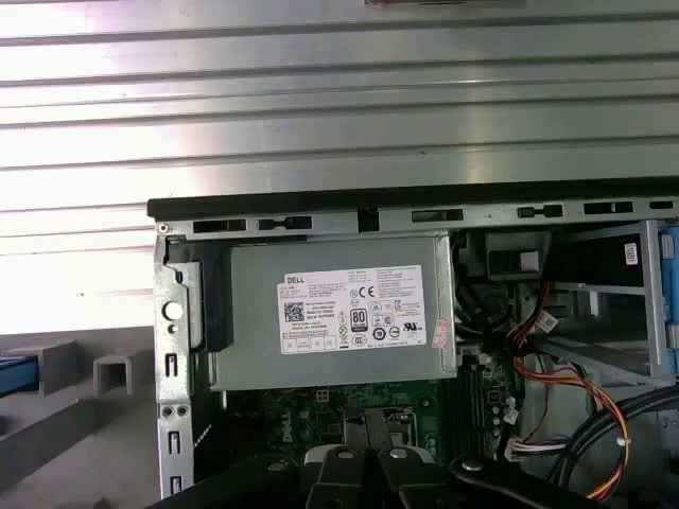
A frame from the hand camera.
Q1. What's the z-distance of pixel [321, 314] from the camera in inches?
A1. 8.8 inches

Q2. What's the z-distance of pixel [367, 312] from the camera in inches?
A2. 8.8 inches

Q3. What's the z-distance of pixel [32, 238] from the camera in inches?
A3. 14.9 inches

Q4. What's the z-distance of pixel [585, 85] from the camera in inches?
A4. 15.5 inches

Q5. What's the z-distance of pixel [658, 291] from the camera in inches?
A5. 8.7 inches

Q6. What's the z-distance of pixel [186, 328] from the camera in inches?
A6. 8.1 inches

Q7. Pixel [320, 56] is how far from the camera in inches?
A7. 15.3 inches

